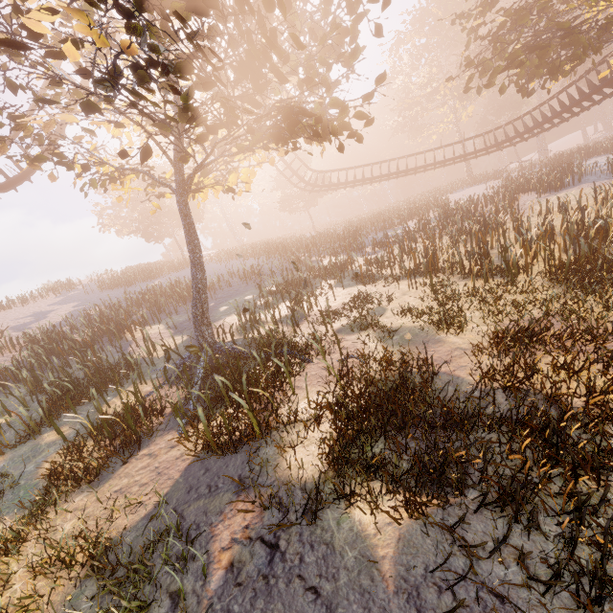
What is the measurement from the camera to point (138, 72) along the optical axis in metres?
5.88

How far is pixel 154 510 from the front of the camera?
5.14 metres

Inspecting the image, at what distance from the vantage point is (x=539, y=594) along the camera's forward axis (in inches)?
109

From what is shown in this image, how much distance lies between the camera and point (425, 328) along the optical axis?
341 inches

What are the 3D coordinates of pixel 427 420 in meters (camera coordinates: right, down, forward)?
(1.91, 1.80, 4.82)

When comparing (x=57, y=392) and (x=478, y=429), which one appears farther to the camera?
(x=57, y=392)

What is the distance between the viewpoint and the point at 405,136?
7294 centimetres

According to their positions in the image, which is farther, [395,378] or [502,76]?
[502,76]

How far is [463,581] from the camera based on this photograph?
121 inches

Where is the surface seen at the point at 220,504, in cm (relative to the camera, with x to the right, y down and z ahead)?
(-136, 314, 486)

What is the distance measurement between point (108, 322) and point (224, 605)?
17.5m

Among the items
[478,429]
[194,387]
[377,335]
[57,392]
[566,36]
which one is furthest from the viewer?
[566,36]

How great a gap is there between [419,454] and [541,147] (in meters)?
69.6

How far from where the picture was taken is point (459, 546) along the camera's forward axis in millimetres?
3338

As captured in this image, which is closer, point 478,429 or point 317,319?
point 478,429

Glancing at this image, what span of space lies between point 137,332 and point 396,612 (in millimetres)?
15939

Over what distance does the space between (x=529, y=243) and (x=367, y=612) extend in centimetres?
1200

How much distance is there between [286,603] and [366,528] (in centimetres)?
118

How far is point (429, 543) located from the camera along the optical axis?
348cm

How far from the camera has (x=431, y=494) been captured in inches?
158

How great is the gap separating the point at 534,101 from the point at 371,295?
8277 cm

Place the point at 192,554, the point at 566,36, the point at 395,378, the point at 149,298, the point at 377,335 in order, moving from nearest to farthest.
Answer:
the point at 192,554
the point at 395,378
the point at 377,335
the point at 566,36
the point at 149,298

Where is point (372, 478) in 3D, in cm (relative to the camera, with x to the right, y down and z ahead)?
(95, 249, 445)
